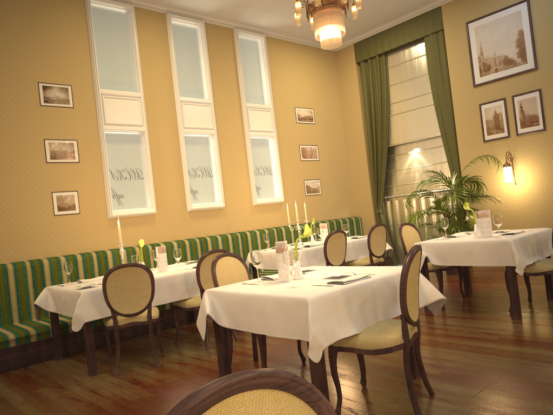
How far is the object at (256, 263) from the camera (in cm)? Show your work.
Endpoints: (253, 250), (258, 283)
Real span ~ 23.7 cm
Span in pixels = sqrt((258 - 253)**2 + (283 - 250)**2) = 33 px
Focal length ~ 480 px
Distance = focal length * real span / span in pixels = 480 * 23.7 / 33 = 344.7 cm
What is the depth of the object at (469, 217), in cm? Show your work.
Endpoints: (466, 201), (476, 233)
Real span ~ 36.6 cm
Span in pixels = sqrt((476 - 466)**2 + (233 - 201)**2) = 34 px
Distance = focal length * real span / span in pixels = 480 * 36.6 / 34 = 516.7 cm
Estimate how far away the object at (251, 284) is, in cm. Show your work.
Endpoints: (242, 283), (259, 284)
Real span ~ 11.9 cm
Span in pixels = sqrt((259 - 242)**2 + (284 - 283)**2) = 17 px
Distance = focal length * real span / span in pixels = 480 * 11.9 / 17 = 336.0 cm
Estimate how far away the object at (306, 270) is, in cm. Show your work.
Endpoints: (294, 268), (315, 269)
Real span ~ 16.6 cm
Span in pixels = sqrt((315 - 294)**2 + (269 - 268)**2) = 21 px
Distance = focal length * real span / span in pixels = 480 * 16.6 / 21 = 379.4 cm
